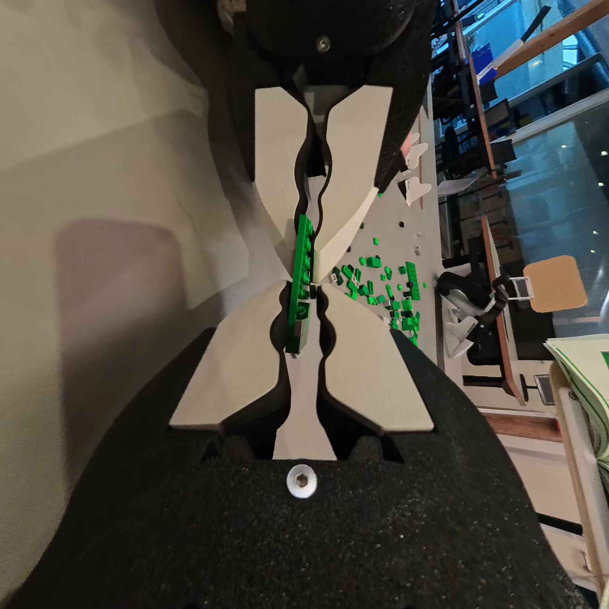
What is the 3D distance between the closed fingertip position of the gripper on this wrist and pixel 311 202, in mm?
123

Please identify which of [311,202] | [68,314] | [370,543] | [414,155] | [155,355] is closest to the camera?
[370,543]

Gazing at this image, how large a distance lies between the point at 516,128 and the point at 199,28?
652.5 cm

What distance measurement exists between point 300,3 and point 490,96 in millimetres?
4721

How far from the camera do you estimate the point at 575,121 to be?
4.062 m

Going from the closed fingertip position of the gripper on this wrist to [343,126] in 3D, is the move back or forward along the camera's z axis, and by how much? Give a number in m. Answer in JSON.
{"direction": "back", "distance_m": 0.026}

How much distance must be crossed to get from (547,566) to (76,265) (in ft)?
0.534

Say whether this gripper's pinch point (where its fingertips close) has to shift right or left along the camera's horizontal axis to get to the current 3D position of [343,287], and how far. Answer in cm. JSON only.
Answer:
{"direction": "right", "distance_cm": 4.0}

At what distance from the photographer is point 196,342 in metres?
0.087

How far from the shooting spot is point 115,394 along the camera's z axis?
110 mm

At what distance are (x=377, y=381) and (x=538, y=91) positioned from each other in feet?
23.088

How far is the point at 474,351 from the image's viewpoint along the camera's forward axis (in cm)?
214.4

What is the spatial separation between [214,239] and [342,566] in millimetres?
157

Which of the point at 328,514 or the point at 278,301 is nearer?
the point at 328,514

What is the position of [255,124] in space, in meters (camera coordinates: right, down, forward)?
(-0.024, -0.087, 0.124)

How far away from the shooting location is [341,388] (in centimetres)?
7.3

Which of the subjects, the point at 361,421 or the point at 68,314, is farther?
the point at 68,314

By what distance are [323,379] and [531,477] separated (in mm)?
3952

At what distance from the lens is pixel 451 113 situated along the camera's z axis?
310.5 cm

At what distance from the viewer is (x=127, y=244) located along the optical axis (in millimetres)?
123

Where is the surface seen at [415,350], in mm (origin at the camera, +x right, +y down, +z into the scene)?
(37, 15, 85)

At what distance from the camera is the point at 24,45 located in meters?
0.106

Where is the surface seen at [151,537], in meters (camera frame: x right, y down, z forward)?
(-0.025, 0.039, 0.042)

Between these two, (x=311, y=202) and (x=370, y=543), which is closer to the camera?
(x=370, y=543)

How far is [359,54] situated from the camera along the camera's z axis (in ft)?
0.357

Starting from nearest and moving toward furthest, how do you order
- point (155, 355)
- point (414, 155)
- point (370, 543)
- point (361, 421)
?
point (370, 543), point (361, 421), point (155, 355), point (414, 155)

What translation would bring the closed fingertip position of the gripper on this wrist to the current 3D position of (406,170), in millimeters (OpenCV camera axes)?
(226, -286, 422)
